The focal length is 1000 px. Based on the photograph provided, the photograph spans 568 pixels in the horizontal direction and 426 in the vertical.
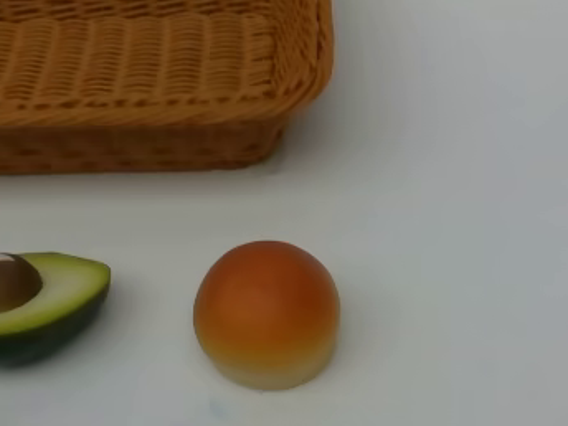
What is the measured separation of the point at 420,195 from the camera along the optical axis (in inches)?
21.53

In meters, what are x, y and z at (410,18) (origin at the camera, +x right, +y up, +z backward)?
(0.081, 0.125, -0.664)

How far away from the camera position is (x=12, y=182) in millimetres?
559

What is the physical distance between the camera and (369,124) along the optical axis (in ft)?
1.935

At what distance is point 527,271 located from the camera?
0.508 m

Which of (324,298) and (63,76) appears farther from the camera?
(63,76)

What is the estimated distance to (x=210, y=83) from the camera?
626mm

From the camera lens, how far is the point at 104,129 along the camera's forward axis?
0.501 meters

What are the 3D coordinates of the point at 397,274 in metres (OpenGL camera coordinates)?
(0.056, -0.031, -0.506)

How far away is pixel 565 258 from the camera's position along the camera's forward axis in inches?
20.24

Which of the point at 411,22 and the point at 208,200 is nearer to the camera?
the point at 208,200

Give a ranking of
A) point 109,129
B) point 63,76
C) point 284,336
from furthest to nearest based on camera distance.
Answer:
point 63,76 → point 109,129 → point 284,336

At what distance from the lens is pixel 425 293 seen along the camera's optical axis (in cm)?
49.8

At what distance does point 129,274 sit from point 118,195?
0.060m

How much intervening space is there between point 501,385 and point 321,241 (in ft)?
0.391

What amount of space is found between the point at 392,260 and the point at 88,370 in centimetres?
16.2

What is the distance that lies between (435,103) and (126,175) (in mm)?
186

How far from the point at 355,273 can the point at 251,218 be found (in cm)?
6.6

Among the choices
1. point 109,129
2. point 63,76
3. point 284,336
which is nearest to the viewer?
point 284,336

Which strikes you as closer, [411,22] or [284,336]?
[284,336]

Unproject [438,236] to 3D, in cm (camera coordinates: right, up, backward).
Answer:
(7.9, -1.3, -52.5)

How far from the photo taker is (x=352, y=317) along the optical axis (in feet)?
1.597

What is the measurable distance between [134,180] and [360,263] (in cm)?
13.8
